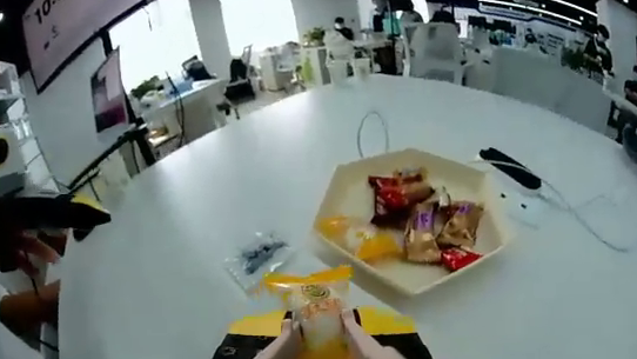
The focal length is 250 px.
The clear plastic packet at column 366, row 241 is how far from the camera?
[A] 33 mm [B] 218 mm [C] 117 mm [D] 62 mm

[B]

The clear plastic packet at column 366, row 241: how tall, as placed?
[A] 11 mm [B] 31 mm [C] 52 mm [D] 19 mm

[B]

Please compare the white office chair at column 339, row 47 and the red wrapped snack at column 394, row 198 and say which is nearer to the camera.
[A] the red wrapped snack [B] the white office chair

[A]

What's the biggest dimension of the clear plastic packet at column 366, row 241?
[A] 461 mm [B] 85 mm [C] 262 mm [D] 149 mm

[B]

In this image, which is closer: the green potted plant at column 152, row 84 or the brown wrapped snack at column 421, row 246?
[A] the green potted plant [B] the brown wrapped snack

[B]

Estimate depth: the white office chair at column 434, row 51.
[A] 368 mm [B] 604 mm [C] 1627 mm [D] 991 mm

[C]

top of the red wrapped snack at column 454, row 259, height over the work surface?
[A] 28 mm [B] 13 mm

[A]

